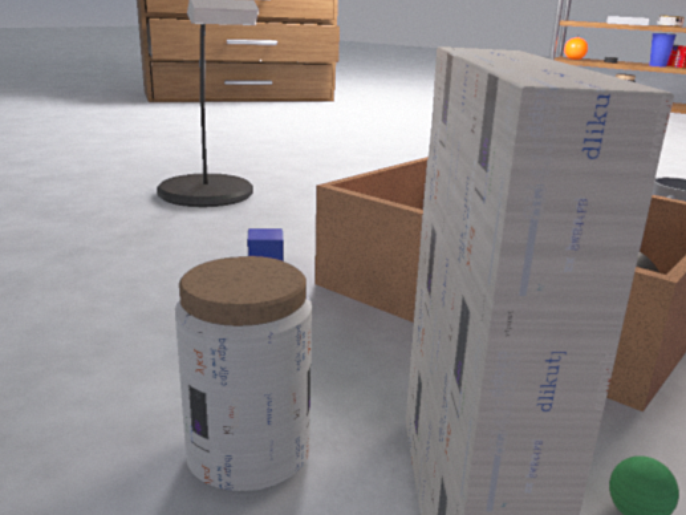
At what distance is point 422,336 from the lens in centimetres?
43.2

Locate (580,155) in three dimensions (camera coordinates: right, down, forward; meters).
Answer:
(0.084, -0.036, 0.227)

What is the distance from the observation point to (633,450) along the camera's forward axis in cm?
48.5

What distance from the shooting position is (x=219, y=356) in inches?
15.40

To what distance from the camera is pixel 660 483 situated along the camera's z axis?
395 millimetres

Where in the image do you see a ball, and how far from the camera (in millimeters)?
[644, 490], 395 millimeters

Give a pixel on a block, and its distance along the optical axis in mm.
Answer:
(266, 243), 772 mm

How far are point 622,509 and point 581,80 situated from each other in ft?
0.965

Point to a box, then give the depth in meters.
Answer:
(520, 304), 0.248 meters

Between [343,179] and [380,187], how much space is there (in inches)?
2.68

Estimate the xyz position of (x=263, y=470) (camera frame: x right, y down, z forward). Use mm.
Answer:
(-53, 141, 425)

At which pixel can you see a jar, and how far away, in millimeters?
(244, 370), 394 millimeters

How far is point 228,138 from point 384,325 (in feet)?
3.195

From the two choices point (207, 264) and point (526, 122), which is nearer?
point (526, 122)

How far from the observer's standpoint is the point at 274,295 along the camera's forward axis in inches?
15.59

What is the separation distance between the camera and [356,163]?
133.7cm

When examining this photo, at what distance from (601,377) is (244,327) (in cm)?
20.9

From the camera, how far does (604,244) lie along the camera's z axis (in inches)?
9.42

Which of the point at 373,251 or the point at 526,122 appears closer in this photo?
the point at 526,122

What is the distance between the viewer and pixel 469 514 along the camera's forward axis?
0.287 meters

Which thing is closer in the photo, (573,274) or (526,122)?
(526,122)
